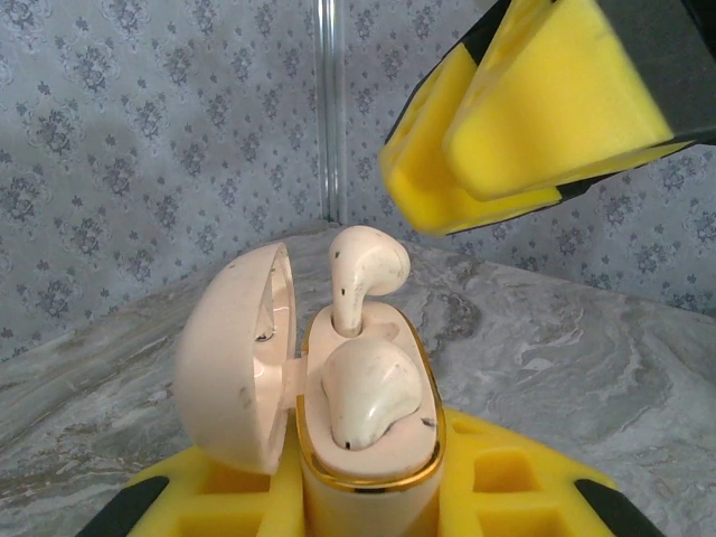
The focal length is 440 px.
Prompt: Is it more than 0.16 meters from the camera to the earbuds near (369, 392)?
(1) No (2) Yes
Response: 1

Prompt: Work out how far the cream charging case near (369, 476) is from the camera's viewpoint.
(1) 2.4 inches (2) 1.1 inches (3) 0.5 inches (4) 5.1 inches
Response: 1

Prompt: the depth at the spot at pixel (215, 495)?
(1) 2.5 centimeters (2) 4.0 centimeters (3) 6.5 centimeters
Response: 3

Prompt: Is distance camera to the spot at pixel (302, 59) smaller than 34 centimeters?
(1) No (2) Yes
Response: 1

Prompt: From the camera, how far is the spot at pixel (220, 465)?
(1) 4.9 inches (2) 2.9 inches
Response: 2

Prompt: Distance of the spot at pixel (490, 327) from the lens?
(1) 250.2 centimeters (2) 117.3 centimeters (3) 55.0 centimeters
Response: 3

